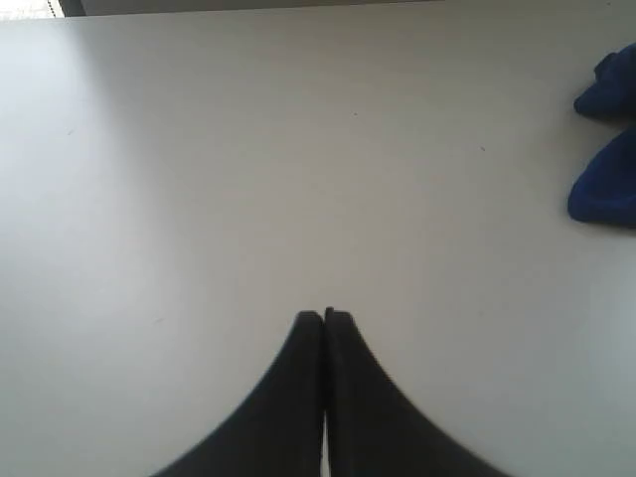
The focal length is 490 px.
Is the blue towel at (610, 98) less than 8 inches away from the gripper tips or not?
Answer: no
